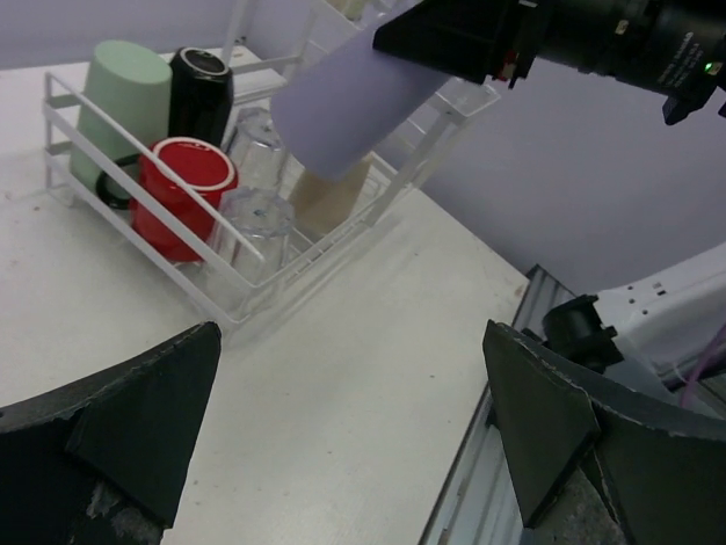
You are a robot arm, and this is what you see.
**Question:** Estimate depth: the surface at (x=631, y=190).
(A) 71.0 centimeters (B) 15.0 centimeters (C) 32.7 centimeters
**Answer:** (A)

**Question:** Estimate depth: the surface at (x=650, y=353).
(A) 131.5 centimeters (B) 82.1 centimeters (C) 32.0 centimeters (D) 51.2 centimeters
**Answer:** (D)

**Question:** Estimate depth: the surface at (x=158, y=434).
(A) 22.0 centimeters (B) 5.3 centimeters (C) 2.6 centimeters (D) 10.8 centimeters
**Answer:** (D)

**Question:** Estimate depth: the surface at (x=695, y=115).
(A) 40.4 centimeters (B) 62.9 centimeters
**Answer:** (B)

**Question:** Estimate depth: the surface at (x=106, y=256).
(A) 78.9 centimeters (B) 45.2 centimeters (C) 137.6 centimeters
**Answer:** (B)

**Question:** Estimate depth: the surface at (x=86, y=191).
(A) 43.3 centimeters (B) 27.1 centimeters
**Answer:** (A)

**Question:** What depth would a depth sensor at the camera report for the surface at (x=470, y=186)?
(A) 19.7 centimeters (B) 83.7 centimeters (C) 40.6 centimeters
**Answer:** (B)

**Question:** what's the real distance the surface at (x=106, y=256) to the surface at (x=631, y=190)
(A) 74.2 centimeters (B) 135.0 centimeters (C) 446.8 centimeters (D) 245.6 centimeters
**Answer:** (A)

